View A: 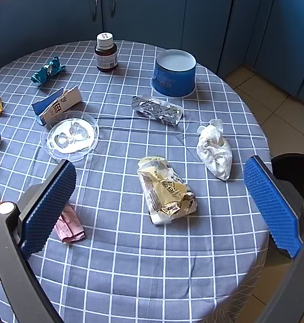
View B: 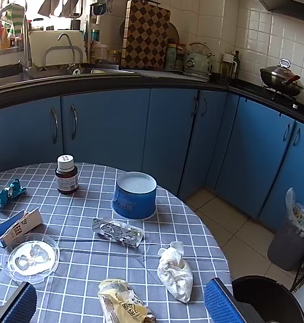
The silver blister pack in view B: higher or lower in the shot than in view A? Lower.
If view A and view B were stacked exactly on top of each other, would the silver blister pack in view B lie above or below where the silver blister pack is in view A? Below.
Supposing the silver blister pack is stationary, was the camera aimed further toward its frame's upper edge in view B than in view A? Yes.
